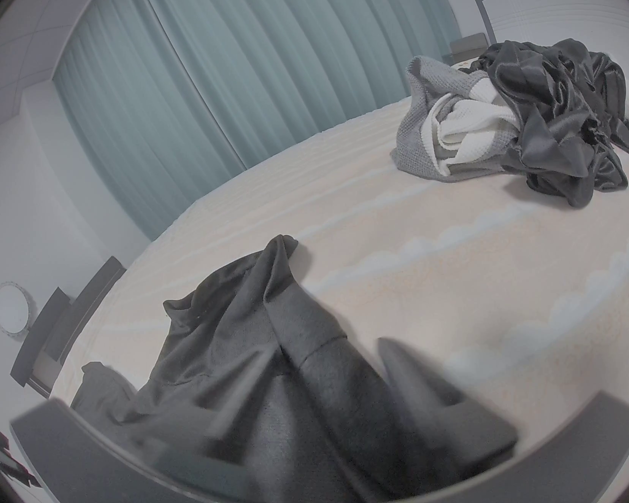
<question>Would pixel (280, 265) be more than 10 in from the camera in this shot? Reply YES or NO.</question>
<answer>NO.</answer>
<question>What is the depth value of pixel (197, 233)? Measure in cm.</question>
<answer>44.0 cm.</answer>
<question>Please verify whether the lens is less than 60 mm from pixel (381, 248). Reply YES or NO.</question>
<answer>NO.</answer>
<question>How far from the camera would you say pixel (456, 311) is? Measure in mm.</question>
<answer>81 mm.</answer>
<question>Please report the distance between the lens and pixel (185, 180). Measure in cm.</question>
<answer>143.5 cm.</answer>
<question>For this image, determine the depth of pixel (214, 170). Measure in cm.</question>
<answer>136.6 cm.</answer>
